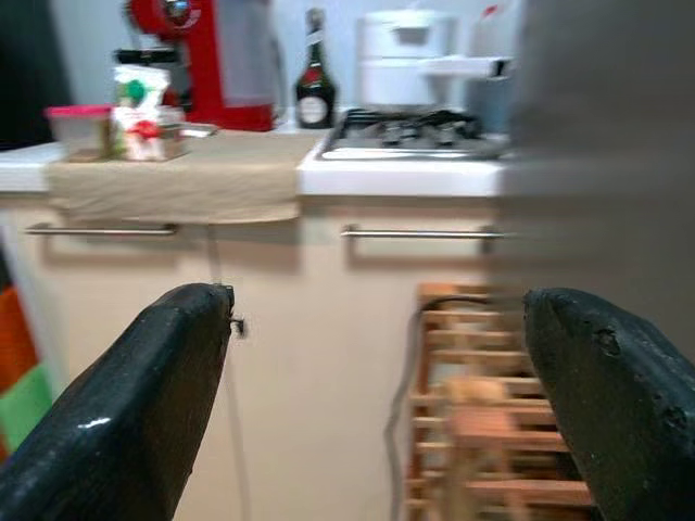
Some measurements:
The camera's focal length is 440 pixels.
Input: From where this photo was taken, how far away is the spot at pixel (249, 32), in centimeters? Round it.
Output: Approximately 86 centimeters.
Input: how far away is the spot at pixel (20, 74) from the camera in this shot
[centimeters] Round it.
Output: 88 centimeters or so.
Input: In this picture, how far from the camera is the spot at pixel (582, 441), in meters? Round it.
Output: Approximately 0.08 meters.
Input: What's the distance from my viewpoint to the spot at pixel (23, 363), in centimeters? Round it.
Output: 70 centimeters or so.
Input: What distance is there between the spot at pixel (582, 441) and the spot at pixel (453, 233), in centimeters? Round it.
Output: I'd say 53 centimeters.
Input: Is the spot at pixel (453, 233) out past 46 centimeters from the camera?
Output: Yes
